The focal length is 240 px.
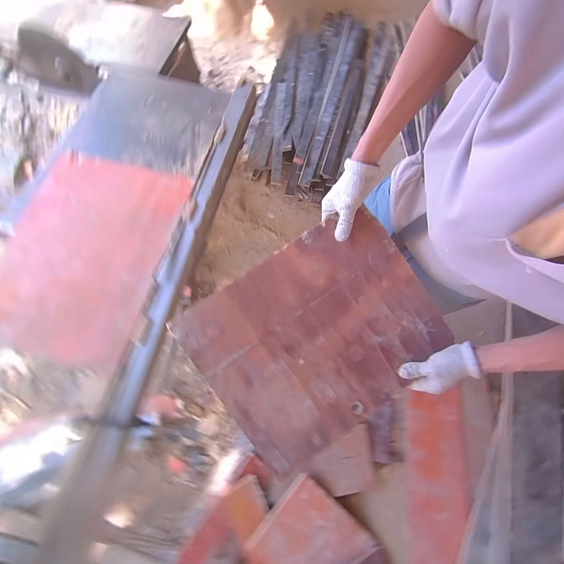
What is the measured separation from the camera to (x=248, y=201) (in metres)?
1.59

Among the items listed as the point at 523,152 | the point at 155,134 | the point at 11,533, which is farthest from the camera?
the point at 11,533

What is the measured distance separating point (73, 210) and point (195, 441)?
3.663 ft

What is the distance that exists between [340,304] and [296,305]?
8.7 cm

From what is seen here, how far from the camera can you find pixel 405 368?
46.6 centimetres

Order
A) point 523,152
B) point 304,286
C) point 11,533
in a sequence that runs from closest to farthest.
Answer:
point 523,152
point 304,286
point 11,533

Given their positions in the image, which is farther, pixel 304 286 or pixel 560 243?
pixel 304 286

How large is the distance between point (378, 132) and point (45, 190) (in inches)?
33.68

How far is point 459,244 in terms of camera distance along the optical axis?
0.833 feet

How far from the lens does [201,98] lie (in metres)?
0.88

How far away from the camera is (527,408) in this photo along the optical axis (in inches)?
46.51

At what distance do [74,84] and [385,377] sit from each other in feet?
5.68

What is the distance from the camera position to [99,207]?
0.65 m

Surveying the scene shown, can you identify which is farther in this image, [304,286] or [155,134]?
[155,134]

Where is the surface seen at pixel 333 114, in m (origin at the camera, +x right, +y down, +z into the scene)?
(0.394, -1.292, 1.833)

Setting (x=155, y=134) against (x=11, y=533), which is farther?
(x=11, y=533)

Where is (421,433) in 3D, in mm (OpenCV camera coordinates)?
(702, 765, 1198)

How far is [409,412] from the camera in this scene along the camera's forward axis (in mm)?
1260

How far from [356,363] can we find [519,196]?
0.37m

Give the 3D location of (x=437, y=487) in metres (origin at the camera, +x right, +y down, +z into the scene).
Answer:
(0.715, 0.946, 1.093)

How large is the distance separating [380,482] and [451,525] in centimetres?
31.2

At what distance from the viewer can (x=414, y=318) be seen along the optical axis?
485mm

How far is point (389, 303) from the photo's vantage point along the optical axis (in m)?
0.48
